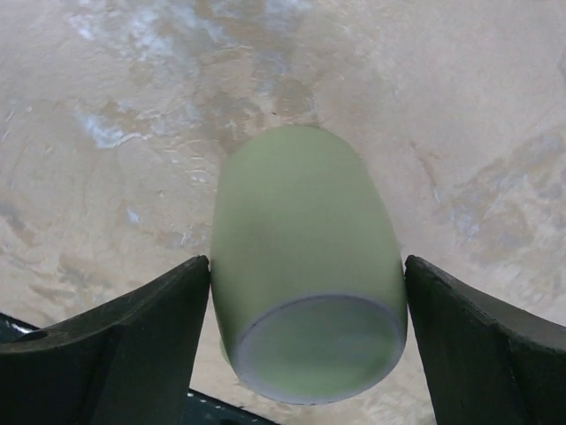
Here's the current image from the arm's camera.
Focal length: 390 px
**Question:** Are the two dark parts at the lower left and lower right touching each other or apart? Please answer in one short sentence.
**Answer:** The two dark parts are apart.

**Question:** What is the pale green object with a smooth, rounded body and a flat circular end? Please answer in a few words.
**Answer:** A cup or mug

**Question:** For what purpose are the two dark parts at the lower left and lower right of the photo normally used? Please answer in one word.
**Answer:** Gripping

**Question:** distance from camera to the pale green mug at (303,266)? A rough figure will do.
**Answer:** About 0.11 m.

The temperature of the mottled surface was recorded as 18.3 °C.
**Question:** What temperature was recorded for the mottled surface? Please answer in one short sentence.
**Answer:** The recorded temperature was 18.3 °C.

